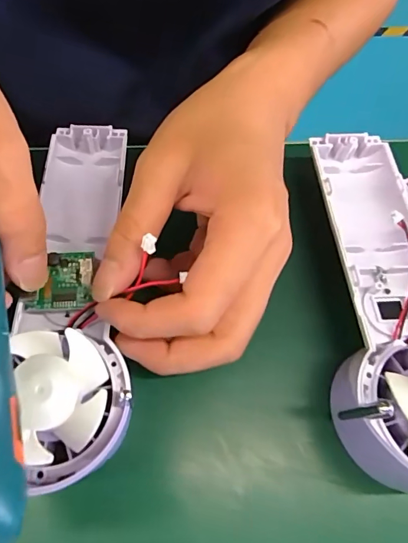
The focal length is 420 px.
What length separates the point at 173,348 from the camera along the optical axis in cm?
18.4

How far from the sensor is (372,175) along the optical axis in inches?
9.46

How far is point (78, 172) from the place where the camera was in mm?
228

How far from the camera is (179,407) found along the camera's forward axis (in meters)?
0.209

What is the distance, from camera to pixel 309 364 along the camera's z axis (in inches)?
9.51

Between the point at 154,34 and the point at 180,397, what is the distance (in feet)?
0.750

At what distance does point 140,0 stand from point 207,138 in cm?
13.6

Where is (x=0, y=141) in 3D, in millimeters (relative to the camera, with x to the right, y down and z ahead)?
(-85, -55, 161)

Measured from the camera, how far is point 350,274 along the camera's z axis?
0.209m

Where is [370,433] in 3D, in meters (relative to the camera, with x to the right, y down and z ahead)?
(0.063, 0.061, 0.182)

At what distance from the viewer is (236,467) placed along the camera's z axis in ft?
0.659

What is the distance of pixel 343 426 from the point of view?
201mm

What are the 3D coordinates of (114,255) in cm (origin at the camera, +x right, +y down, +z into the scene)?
(-4.0, -0.8, 17.8)

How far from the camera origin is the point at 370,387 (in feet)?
0.623
